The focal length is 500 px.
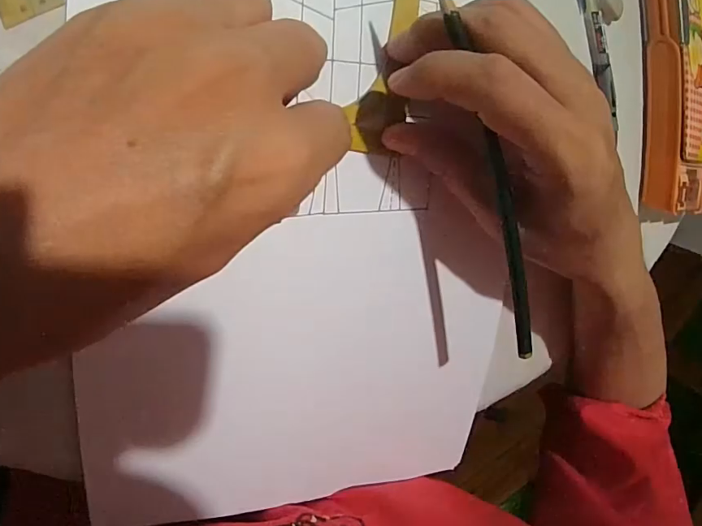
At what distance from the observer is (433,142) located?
0.21 m

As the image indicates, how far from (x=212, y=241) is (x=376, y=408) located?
0.18 metres

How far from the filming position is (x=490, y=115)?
0.16 m

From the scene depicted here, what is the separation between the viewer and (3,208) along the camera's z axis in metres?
0.08

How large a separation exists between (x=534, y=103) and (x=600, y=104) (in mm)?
46

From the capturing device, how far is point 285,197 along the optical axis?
115 millimetres

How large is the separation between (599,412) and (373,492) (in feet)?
0.57

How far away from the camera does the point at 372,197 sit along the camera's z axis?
0.718 feet

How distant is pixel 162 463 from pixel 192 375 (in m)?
0.05

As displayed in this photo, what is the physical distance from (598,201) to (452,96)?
0.07 m

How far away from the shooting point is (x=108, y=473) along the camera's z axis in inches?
7.68

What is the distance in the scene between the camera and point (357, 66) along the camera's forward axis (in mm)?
198

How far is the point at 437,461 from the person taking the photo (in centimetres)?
29.5

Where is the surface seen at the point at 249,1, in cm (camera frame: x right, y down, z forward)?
(-2.6, -7.6, 13.0)

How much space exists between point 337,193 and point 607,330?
183 mm

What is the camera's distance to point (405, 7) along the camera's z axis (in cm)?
20.0

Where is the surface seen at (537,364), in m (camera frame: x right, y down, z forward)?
(0.130, 0.067, 0.320)

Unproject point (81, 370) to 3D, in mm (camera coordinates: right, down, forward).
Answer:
(-106, 45, 177)
